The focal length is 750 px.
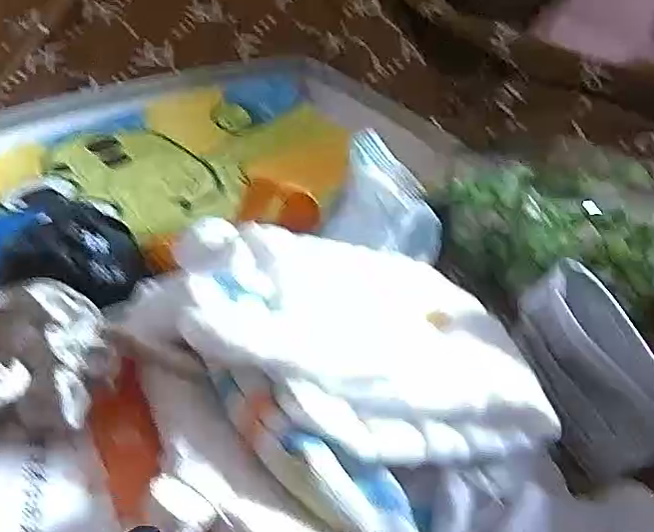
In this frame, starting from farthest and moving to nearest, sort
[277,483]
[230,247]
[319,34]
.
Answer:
[319,34] > [230,247] > [277,483]

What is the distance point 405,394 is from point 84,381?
0.102 metres

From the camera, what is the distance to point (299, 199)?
0.406 metres

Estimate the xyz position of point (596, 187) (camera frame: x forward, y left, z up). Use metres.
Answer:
(0.386, -0.145, 0.045)

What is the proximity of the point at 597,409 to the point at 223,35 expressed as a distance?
49.5cm

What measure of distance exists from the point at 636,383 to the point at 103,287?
256mm

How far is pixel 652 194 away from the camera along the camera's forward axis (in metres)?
0.378

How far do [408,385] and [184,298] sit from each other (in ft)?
0.255

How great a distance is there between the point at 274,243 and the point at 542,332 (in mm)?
108

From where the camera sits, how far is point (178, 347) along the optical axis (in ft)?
0.816

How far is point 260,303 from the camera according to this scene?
0.789 feet

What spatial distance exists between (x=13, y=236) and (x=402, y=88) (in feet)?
1.165

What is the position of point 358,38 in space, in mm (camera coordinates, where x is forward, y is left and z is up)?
(655, -25, 206)

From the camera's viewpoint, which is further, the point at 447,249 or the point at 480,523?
the point at 447,249

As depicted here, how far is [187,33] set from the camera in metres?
0.637

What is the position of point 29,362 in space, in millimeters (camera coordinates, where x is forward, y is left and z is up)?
(207, 88, -26)

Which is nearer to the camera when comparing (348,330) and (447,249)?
(348,330)

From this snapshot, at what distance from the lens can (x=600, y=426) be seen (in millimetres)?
273

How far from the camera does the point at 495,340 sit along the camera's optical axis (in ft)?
0.891

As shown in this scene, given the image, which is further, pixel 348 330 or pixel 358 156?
pixel 358 156

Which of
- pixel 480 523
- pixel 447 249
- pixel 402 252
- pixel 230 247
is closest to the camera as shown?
pixel 480 523

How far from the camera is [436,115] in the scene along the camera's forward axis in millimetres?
626

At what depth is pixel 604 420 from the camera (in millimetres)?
274
